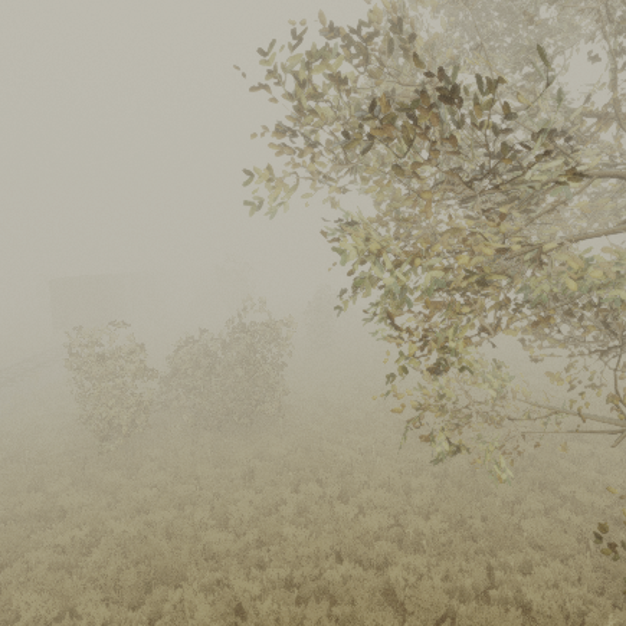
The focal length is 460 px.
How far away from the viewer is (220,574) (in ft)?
29.5

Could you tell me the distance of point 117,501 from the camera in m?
12.4

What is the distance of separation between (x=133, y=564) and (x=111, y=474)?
14.0 ft

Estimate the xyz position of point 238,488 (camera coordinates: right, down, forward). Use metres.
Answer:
(-1.89, 4.41, 11.79)

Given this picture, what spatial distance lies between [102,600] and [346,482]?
6.15 metres

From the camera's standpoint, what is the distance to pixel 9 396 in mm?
21151

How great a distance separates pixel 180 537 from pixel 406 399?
11.1 meters

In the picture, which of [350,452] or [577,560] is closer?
[577,560]

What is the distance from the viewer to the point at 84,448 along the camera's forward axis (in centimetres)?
1501

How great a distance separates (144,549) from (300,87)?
903cm

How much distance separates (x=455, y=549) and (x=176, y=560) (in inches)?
211

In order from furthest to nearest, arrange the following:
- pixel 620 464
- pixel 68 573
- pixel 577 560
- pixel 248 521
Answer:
pixel 620 464 > pixel 248 521 > pixel 68 573 > pixel 577 560

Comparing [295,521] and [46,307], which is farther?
[46,307]

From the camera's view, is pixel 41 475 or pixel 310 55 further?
pixel 41 475

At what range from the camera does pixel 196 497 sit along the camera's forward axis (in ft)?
39.9

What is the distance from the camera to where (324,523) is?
1068 cm

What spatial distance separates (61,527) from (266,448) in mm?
5907

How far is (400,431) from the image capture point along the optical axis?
15.7 m

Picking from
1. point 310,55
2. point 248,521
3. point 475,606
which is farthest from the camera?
point 248,521

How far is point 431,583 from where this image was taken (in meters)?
8.27

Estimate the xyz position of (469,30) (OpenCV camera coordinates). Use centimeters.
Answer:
(311, -560, 892)
